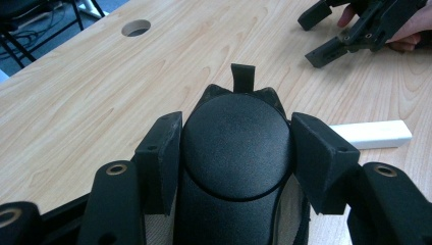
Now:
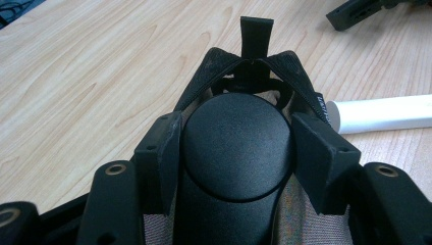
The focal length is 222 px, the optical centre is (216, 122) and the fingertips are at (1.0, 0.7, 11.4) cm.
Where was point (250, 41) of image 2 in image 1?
[239, 81]
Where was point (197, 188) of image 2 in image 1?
[197, 187]
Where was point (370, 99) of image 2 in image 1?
[340, 124]
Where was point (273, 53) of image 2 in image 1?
[260, 87]
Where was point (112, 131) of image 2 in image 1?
[127, 148]
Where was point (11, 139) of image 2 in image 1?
[42, 154]
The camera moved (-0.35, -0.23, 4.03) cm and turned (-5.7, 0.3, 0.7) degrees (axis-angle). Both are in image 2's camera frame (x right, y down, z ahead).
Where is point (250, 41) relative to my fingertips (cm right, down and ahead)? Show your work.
Match in image 1: (239, 81)
Lens distortion: small
Corrected for the turn = (239, 81) rotated by (5.7, -0.3, -0.7) degrees = (238, 57)
Disparity in y = 57 - 41 = 16 px
Pixels from centre = 57 - 122 = -65 px
Depth = (focal length * move down - pixels from centre * move ahead) / disparity = (222 * (-0.23) - (-65) * 4.03) / 16 = (-51.06 - (-261.95)) / 16 = 210.89 / 16 = 13.2 cm
Right of the camera = (x - centre x) * depth / focal length = (250 - 216) * 13.2 / 222 = 2.0 cm
Down from the camera = (y - centre y) * depth / focal length = (41 - 122) * 13.2 / 222 = -4.8 cm
From the fingertips = (right, down, depth) - fingertips = (2.0, -4.8, 13.2) - (1.0, 0.7, 11.4) = (1.0, -5.5, 1.8) cm
Is that point where the fingertips would close? no
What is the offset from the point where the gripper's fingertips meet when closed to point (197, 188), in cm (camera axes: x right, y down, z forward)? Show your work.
Match in image 1: (197, 187)
Lens distortion: small
Corrected for the turn = (197, 187) rotated by (5.7, -0.3, -0.7) degrees = (197, 164)
Disparity in y = 164 - 188 = -24 px
Pixels from centre = 164 - 122 = 42 px
Depth = (focal length * move down - pixels from centre * move ahead) / disparity = (222 * (-0.23) - 42 * 4.03) / (-24) = (-51.06 - 169.26) / (-24) = -220.32 / (-24) = 9.2 cm
Right of the camera = (x - centre x) * depth / focal length = (197 - 216) * 9.2 / 222 = -0.8 cm
Down from the camera = (y - centre y) * depth / focal length = (188 - 122) * 9.2 / 222 = 2.7 cm
From the fingertips = (right, down, depth) - fingertips = (-0.8, 2.7, 9.2) - (1.0, 0.7, 11.4) = (-1.8, 2.0, -2.2) cm
Is that point where the fingertips would close? maybe
